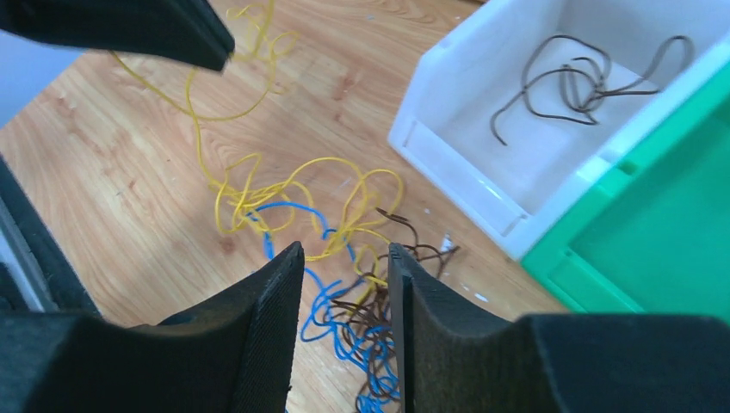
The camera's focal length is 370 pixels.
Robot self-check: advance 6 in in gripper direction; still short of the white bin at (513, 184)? nope
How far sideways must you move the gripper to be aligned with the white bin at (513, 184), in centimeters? right 11.4
